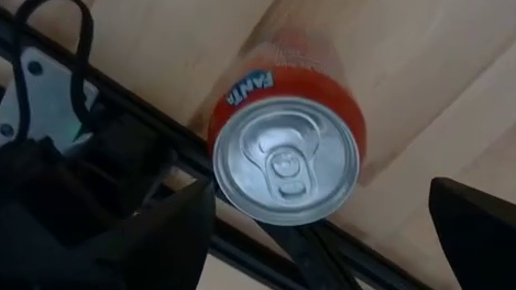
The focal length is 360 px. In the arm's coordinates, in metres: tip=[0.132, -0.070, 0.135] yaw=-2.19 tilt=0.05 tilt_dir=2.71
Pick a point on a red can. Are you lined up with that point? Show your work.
Red can: pixel (287, 142)
Where the gripper would land: (313, 164)
Gap right in the image ≈ -0.009 m
Gap up in the image ≈ 0.008 m
Image right, in the arm's axes = (cos(yaw), sin(yaw)) = (cos(-2.19), sin(-2.19)) = (-0.580, -0.814)
Image up, in the arm's axes = (-sin(yaw), cos(yaw)) = (0.814, -0.580)
Move = gap right × image right + gap up × image up = -0.009 × (-0.580, -0.814) + 0.008 × (0.814, -0.580) = (0.012, 0.003) m
New position = tip + move = (0.132, -0.070) + (0.012, 0.003) = (0.144, -0.067) m
Distance to move = √(0.012² + 0.003²) = 0.012 m
Lined up (within 0.02 m)? 0.012 < 0.02, so yes
